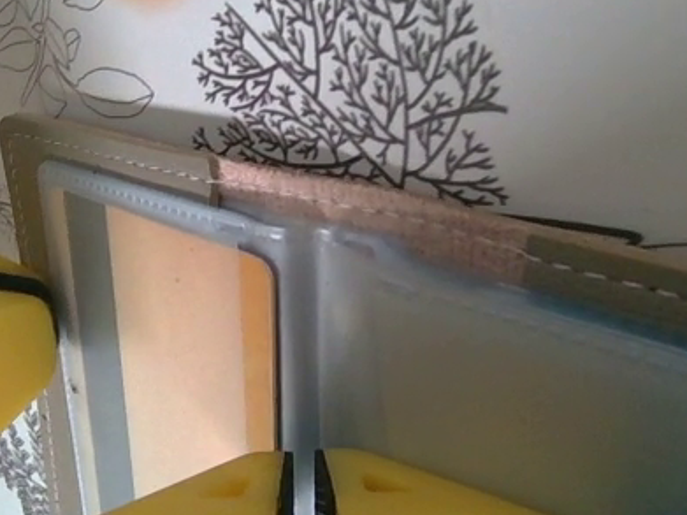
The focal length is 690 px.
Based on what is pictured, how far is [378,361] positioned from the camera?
83 mm

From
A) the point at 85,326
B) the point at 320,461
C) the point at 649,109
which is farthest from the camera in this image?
the point at 85,326

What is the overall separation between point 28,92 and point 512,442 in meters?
0.105

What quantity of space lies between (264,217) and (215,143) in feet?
0.054

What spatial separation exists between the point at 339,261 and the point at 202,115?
0.105 feet

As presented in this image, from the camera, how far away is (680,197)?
63 mm

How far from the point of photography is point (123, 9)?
0.331 feet

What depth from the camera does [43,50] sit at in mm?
118

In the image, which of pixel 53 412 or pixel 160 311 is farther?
pixel 53 412

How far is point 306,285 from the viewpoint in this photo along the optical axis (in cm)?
8.7

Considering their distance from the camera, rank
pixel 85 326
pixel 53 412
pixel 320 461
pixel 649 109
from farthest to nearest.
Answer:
pixel 53 412 → pixel 85 326 → pixel 320 461 → pixel 649 109

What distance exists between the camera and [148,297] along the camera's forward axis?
0.107m

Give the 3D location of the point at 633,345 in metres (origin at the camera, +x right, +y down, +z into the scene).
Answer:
(0.026, 0.008, 0.065)

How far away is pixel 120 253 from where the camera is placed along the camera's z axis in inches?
4.28

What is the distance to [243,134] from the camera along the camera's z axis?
0.307 feet

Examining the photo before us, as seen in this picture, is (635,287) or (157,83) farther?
(157,83)

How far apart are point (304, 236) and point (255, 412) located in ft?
0.094

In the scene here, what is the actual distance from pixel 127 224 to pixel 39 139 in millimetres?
33

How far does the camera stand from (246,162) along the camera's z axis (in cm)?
9.3

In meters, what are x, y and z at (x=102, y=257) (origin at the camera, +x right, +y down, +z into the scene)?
(-0.040, 0.000, 0.112)

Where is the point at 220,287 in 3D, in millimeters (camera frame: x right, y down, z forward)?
(-17, 4, 95)

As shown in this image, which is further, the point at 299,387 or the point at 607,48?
the point at 299,387
